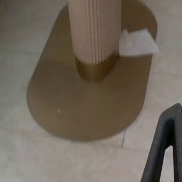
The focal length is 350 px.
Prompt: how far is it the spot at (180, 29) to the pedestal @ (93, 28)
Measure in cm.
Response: approximately 47 cm

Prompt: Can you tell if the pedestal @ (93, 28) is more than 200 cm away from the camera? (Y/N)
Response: N

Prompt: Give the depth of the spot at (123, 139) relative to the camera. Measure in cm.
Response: approximately 109 cm

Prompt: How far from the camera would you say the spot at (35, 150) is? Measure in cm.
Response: approximately 108 cm

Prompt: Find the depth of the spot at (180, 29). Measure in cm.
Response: approximately 140 cm

